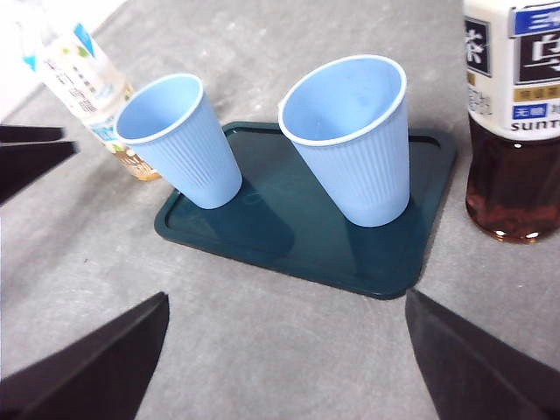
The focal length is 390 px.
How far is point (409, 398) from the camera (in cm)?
24.1
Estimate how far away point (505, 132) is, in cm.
20.1
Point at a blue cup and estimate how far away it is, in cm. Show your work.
Pixel: (205, 172)
Edges: (138, 91), (241, 179)
Span in pixels = √((241 − 138)² + (179 − 91)²) = 135 px
Real span ≈ 12.3 cm
Distance = focal length × real span ÷ span in pixels = 390 × 12.3 ÷ 135 = 35.5 cm
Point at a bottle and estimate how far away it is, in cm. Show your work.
Pixel: (61, 52)
Edges: (68, 109), (114, 68)
Span in pixels = √((114 − 68)² + (109 − 68)²) = 62 px
Real span ≈ 6.0 cm
Distance = focal length × real span ÷ span in pixels = 390 × 6.0 ÷ 62 = 37.7 cm
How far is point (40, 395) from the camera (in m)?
0.07
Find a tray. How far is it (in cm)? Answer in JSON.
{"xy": [283, 225], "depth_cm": 35.2}
